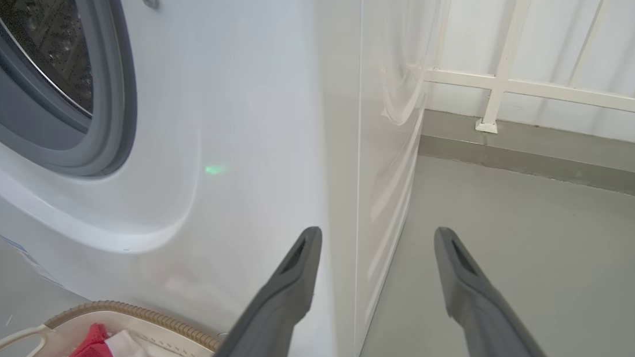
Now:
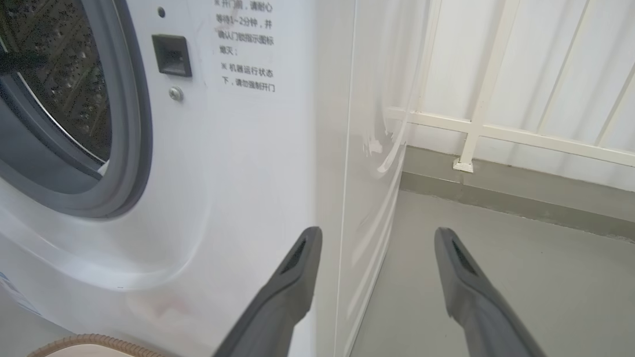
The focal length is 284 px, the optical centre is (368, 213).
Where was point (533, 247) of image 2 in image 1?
[564, 210]
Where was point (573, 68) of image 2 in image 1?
[611, 9]
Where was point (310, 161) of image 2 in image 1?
[311, 60]
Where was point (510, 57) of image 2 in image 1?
[539, 0]
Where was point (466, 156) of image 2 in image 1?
[489, 115]
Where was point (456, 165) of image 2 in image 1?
[478, 126]
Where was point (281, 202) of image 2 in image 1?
[280, 124]
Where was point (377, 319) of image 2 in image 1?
[398, 284]
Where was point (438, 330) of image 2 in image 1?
hidden
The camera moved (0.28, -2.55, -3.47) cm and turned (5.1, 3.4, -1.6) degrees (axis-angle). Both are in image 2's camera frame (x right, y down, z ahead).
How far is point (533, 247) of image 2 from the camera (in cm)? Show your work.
Match in image 1: (564, 210)
Lens distortion: small
Without the rotation = (564, 210) rotated by (-5.1, -3.4, 1.6) degrees = (540, 240)
Parallax in x = 540 - 533 = 7 px, too small to triangulate
Depth ~ 85.4 cm
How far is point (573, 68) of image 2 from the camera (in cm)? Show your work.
Match in image 1: (611, 9)
Lens distortion: too large to triangulate
Depth ~ 91.3 cm
